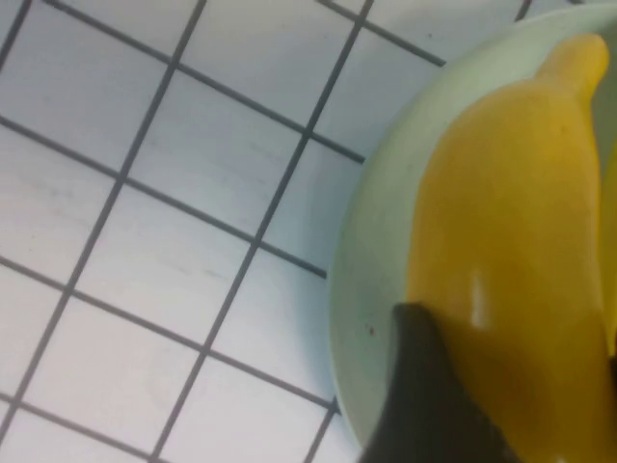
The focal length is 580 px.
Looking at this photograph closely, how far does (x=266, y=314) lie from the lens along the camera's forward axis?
0.651ft

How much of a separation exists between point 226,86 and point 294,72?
23mm

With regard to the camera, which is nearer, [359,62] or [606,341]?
[606,341]

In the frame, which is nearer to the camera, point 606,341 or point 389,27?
point 606,341

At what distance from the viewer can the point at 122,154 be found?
0.625 ft

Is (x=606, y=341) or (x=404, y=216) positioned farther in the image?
(x=404, y=216)

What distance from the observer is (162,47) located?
0.189 metres

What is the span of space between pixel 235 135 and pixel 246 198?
0.068ft

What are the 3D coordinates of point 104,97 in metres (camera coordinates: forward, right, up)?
(0.189, -0.064, 0.047)

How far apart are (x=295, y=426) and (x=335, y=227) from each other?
0.230 ft

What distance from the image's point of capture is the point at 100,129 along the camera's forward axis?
189 millimetres

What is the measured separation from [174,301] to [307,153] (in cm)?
6.6

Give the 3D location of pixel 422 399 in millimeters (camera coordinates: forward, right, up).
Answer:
(82, 16, -22)

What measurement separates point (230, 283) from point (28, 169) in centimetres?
7.4

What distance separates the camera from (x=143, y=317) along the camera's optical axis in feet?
0.640

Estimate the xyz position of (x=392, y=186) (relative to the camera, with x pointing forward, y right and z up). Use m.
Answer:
(0.193, 0.029, 0.019)

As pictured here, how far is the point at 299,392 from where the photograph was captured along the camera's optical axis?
0.660ft

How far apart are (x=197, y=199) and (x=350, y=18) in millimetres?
78

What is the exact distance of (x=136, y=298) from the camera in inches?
7.65

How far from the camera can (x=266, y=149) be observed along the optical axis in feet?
0.638

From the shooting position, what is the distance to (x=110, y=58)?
0.188m
